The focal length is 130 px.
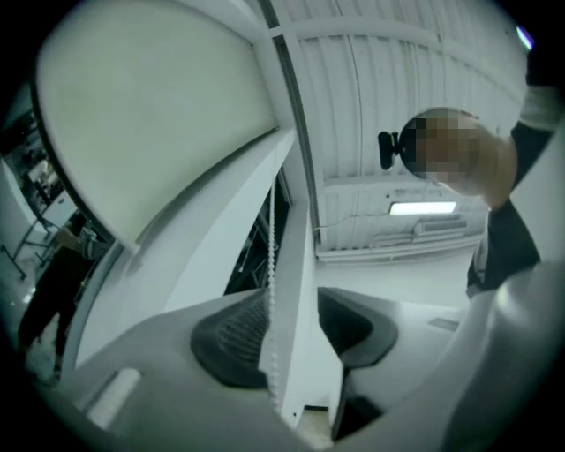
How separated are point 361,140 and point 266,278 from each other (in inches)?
63.30

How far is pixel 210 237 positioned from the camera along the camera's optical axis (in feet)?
0.607

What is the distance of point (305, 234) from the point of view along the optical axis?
46.94 inches

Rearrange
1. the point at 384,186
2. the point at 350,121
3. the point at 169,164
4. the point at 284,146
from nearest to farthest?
1. the point at 169,164
2. the point at 284,146
3. the point at 350,121
4. the point at 384,186

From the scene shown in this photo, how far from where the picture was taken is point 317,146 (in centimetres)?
114.5

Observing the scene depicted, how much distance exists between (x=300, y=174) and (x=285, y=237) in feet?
2.185

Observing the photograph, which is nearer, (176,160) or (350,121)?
(176,160)

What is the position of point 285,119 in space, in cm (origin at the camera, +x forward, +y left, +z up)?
(92.6, 0.9, 85.9)

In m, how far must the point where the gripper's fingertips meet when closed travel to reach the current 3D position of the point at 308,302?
1.321

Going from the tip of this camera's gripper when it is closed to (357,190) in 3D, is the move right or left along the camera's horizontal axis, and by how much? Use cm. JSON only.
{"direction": "right", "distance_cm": 83.6}

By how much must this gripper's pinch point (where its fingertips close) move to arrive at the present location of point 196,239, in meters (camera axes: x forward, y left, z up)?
(0.067, 0.144, 0.030)

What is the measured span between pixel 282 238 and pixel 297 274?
383 millimetres

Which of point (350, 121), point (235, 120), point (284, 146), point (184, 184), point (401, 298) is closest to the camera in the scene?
point (184, 184)

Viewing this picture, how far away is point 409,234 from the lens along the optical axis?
1.902 m

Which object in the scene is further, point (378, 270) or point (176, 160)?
point (378, 270)

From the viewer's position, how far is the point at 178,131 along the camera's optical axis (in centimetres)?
23.7

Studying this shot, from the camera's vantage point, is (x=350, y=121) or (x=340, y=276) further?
(x=340, y=276)

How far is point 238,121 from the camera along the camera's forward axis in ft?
1.573

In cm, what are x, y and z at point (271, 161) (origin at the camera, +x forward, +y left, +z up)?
(44.0, 5.3, 21.8)

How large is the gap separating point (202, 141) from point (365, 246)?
9.393ft

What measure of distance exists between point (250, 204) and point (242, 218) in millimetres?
47

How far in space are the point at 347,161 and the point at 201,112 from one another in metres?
1.485

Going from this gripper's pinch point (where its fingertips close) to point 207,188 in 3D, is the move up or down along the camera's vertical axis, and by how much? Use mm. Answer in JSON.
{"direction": "up", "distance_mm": 153}

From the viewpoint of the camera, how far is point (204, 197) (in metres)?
0.290

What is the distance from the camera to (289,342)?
2.056 feet

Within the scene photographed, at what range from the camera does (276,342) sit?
632 millimetres

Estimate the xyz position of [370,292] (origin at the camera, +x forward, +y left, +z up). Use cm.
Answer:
(191.1, -143.2, -117.8)
